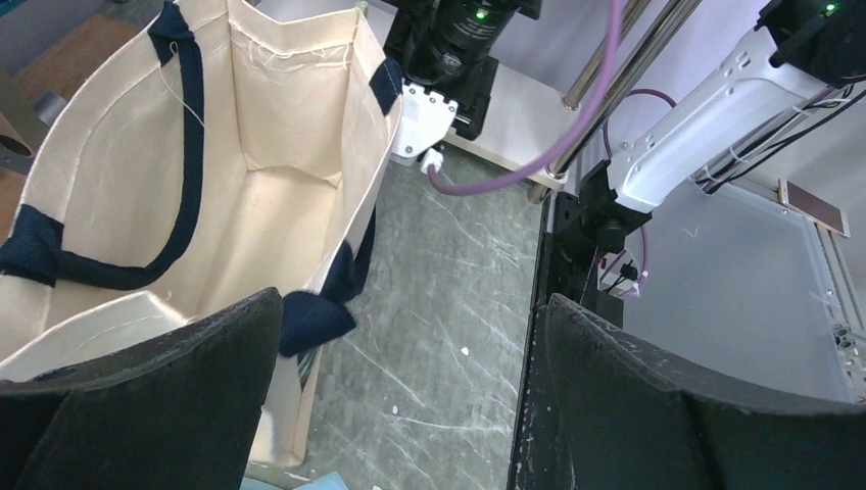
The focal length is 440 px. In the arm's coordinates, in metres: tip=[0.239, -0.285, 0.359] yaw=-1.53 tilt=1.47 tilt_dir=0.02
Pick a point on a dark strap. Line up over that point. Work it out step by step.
Dark strap: pixel (34, 259)
Going straight down, the gripper lands at: (343, 453)
Offset right in the image ≈ -0.178 m
Offset up in the image ≈ 0.047 m
Image right, in the arm's axes = (cos(yaw), sin(yaw)) = (cos(-1.53), sin(-1.53)) = (0.041, -0.999)
Image up, in the arm's axes = (-sin(yaw), cos(yaw)) = (0.999, 0.041)
Move = offset right · image right + offset up · image up = -0.178 · (0.041, -0.999) + 0.047 · (0.999, 0.041) = (0.040, 0.180) m
New position = tip + move = (0.239, -0.285) + (0.040, 0.180) = (0.279, -0.105) m
Distance to move = √(0.040² + 0.180²) = 0.184 m
Lined up before moving (within 0.02 m)? 0.184 ≥ 0.02, so no
